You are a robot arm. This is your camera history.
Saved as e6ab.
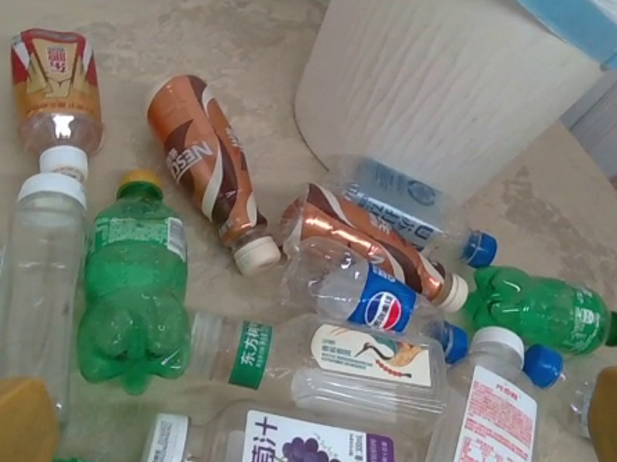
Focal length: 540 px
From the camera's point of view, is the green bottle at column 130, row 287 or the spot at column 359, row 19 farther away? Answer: the spot at column 359, row 19
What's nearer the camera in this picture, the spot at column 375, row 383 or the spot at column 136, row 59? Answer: the spot at column 375, row 383
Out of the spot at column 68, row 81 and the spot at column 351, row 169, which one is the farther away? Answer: the spot at column 351, row 169
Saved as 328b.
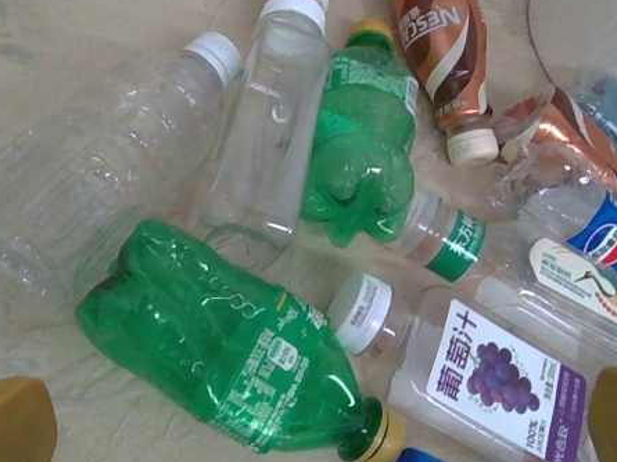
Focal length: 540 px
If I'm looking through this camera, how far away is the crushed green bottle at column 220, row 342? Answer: 23.2 centimetres
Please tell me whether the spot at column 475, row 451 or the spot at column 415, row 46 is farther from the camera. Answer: the spot at column 415, row 46
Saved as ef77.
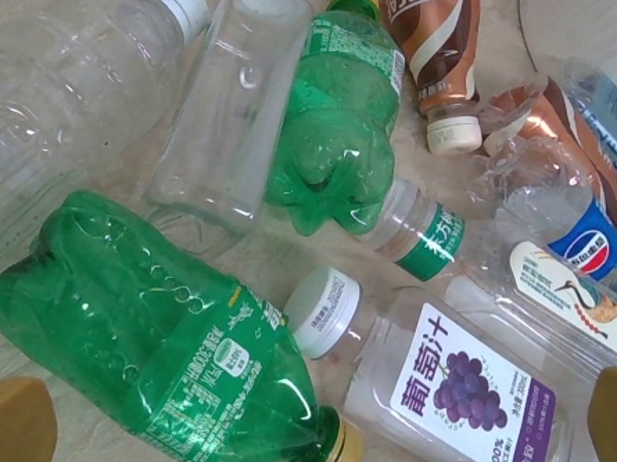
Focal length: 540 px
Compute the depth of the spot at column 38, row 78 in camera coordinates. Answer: 18.0 centimetres
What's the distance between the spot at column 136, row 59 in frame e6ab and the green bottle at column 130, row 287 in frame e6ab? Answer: 29.2 centimetres
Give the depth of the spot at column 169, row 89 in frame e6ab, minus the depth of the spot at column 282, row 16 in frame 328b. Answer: 11.2 centimetres
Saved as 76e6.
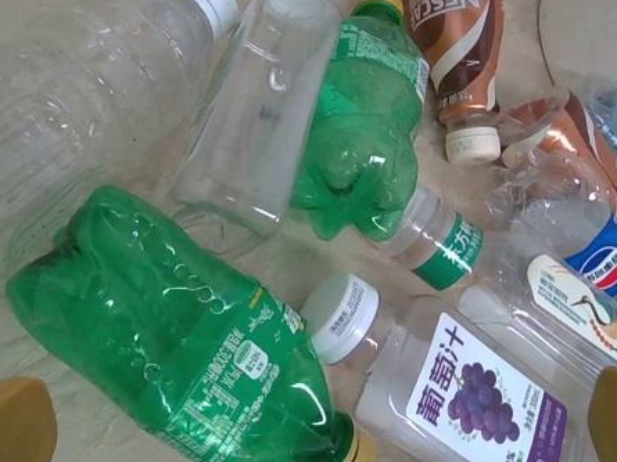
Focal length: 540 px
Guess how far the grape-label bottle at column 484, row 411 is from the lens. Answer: 25.5 centimetres
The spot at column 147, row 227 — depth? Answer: 19.3 centimetres
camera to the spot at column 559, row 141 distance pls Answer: 31.5 centimetres
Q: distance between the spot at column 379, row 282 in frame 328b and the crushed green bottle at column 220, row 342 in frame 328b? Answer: 8.6 centimetres
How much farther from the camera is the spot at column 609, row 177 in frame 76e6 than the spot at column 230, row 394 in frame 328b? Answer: 9.8 centimetres
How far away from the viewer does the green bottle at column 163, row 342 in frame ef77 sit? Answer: 19.9 centimetres
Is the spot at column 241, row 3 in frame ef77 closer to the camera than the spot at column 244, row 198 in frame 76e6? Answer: no
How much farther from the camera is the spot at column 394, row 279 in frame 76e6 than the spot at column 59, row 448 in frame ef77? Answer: 9.1 centimetres
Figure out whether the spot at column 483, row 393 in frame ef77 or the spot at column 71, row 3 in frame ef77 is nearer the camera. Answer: the spot at column 71, row 3 in frame ef77
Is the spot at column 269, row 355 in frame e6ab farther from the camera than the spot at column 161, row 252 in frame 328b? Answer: yes
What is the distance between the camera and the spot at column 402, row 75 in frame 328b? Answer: 31.3 centimetres
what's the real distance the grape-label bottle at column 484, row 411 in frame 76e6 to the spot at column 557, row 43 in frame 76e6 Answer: 30.9 centimetres
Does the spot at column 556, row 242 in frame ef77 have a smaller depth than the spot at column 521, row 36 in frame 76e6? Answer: yes
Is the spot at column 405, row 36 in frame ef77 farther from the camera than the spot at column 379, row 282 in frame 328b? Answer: yes
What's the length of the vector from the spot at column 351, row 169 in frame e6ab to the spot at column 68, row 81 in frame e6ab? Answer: 22.6 centimetres
